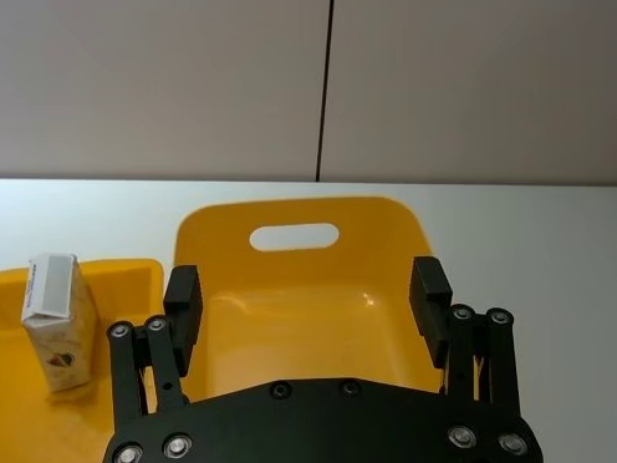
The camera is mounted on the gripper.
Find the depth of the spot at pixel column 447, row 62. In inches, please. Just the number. 19.8
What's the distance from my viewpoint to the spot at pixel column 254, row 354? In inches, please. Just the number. 17.9
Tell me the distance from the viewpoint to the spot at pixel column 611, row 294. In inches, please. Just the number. 21.2
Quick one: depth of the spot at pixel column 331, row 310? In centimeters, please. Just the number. 49.8
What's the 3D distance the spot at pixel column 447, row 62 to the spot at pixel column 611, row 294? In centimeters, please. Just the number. 30.5
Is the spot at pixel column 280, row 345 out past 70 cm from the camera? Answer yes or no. No
